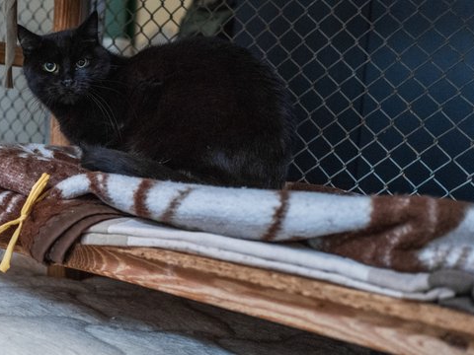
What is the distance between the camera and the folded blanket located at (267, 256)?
approx. 97.1 cm
